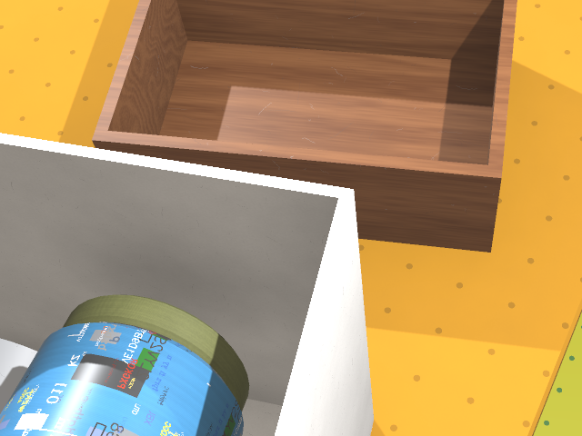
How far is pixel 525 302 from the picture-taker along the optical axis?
0.54 m

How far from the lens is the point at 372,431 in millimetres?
514

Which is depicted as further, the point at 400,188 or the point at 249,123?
the point at 249,123

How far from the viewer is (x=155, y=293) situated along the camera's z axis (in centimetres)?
43.7

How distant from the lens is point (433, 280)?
555 mm

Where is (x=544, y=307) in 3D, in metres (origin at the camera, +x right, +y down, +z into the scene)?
(0.137, 0.048, 0.540)

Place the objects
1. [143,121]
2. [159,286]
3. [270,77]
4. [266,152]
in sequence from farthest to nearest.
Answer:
[270,77] > [143,121] > [266,152] > [159,286]

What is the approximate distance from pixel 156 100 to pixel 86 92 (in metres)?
0.07

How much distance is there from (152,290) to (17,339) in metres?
0.14

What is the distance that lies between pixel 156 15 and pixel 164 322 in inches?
10.65

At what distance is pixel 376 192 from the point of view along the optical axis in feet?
1.73

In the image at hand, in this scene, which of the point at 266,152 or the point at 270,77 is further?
the point at 270,77

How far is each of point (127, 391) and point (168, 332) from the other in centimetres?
3.3

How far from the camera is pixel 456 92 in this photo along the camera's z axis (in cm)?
61.7

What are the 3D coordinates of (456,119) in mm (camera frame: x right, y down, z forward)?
(100, -60, 606)

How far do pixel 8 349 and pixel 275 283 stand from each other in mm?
147

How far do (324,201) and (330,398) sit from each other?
7.3cm

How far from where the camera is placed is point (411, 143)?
600 millimetres

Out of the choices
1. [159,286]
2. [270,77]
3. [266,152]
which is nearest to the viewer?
[159,286]

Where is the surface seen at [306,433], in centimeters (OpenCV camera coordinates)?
(0.5, 6.8, 31.7)

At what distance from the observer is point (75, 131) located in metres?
0.64

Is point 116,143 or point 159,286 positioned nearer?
point 159,286

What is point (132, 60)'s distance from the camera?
0.56m
